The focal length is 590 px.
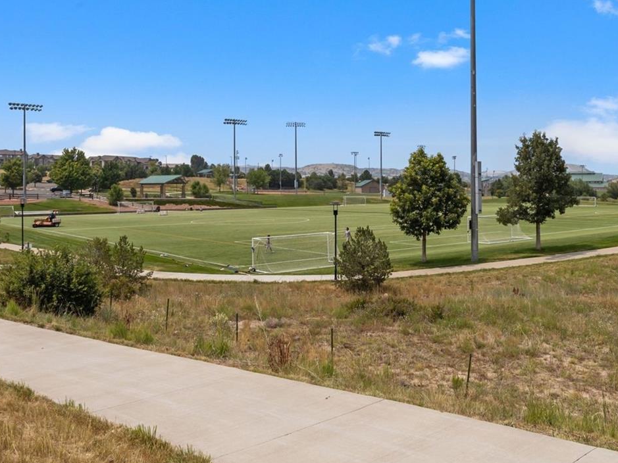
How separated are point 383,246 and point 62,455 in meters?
18.7

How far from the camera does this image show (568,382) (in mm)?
10887

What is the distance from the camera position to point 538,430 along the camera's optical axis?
6.91 m

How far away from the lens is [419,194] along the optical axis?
1523 inches

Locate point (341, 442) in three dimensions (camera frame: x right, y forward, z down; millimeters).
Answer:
(377, 6665, 2310)

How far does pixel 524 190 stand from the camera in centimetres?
3914

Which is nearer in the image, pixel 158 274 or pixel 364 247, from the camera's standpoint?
pixel 364 247

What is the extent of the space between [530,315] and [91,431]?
44.1 feet

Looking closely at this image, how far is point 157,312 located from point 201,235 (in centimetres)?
4376

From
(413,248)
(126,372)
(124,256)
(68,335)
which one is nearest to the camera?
(126,372)

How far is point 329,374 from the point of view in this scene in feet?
32.5

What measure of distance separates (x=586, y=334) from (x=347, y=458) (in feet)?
35.2

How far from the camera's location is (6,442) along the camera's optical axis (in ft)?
21.5

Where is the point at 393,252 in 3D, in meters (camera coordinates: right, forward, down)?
(6.71, 46.22, 1.59)

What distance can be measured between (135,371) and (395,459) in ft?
17.3

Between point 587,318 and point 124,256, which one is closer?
point 587,318

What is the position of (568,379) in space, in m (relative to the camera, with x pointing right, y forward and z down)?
(4.92, 11.08, 2.80)

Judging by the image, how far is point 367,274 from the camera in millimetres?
23840

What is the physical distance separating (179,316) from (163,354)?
6748 mm

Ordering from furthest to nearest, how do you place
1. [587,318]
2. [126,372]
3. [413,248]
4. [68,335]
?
[413,248] > [587,318] > [68,335] > [126,372]

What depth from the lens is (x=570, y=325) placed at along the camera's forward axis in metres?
15.5

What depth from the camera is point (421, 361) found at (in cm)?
1247

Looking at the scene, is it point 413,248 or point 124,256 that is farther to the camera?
point 413,248
